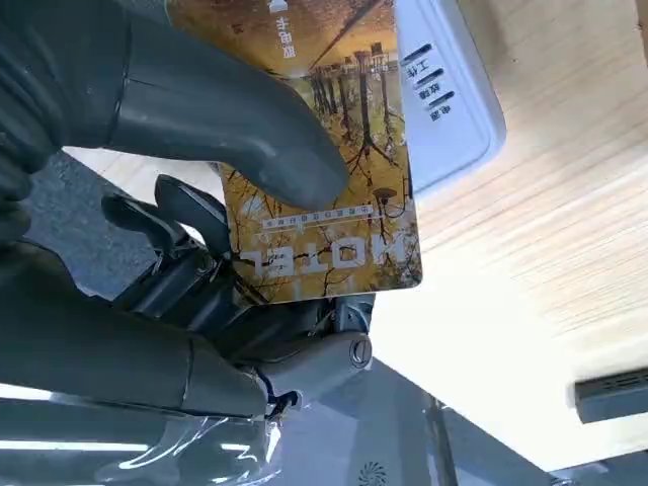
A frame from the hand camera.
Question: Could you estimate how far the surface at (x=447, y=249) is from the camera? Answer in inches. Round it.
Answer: Estimated at 10 in.

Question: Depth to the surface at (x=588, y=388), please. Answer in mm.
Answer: The camera is 362 mm from the surface at (x=588, y=388).

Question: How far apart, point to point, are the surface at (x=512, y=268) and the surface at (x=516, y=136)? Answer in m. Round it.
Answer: Around 0.10 m.

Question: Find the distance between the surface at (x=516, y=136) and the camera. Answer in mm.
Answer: It's roughly 195 mm from the lens.

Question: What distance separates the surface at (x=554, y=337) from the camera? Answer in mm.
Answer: Looks like 318 mm.

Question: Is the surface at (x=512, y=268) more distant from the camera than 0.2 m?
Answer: yes

